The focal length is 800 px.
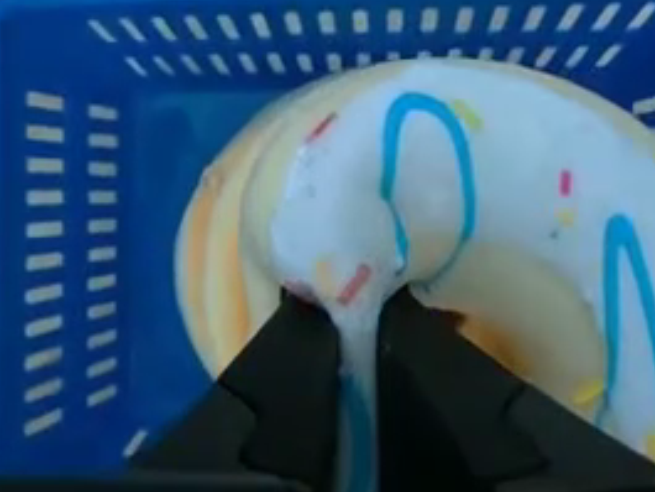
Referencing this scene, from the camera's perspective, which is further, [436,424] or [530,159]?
[530,159]

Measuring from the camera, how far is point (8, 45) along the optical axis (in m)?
0.16

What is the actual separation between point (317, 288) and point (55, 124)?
106 mm

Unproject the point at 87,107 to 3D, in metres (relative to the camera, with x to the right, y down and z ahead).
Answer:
(-0.059, -0.034, 0.191)

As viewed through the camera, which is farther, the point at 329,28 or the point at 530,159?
the point at 329,28

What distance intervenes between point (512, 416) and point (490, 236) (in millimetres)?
35

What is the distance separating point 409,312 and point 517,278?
0.058 ft

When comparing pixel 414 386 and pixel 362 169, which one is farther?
pixel 362 169

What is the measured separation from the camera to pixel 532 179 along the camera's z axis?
0.10 m

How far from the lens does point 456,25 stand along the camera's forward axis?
169 millimetres

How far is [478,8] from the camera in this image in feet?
0.53

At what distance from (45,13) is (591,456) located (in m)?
0.14

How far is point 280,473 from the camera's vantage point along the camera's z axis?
61 mm

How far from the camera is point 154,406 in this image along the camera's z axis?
8.43 inches

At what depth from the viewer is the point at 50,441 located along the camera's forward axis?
17.6 cm

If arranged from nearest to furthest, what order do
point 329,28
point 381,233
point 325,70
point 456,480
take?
point 456,480, point 381,233, point 329,28, point 325,70

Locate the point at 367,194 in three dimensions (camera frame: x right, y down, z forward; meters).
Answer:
(0.005, -0.006, 0.099)

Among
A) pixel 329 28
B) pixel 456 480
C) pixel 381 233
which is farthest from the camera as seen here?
pixel 329 28

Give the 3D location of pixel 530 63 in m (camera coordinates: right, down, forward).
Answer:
(0.047, -0.043, 0.189)

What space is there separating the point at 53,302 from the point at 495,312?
0.362ft

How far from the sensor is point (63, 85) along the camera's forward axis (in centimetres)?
17.9

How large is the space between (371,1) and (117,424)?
0.404ft

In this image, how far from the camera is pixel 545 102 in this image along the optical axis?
0.10 m
